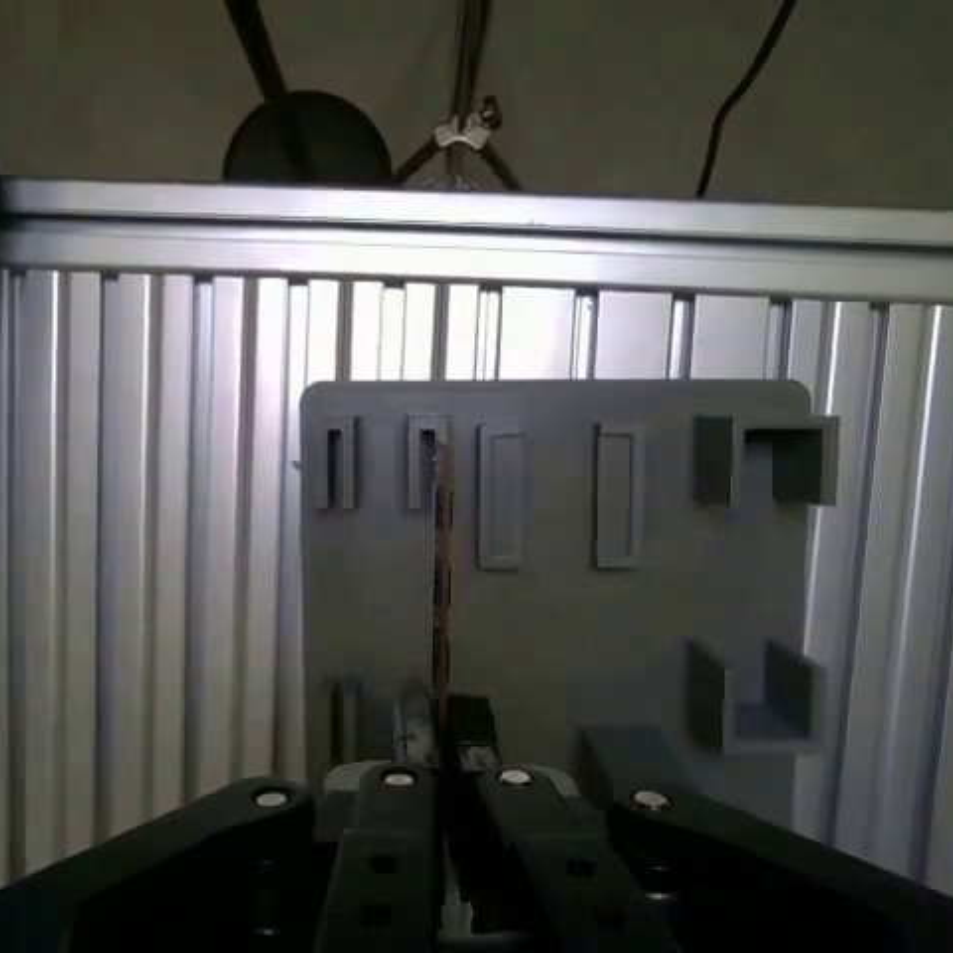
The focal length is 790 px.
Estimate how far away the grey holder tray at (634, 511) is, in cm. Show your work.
Physical size ≈ 20.6 cm
Edges: (304, 601), (803, 601)
Size in the image = 803 - 304 = 499 px
Depth = focal length × physical size / size in the image = 790 × 20.6 / 499 = 32.6 cm
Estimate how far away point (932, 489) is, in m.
0.321
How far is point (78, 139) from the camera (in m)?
1.112
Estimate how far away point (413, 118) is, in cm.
109.4
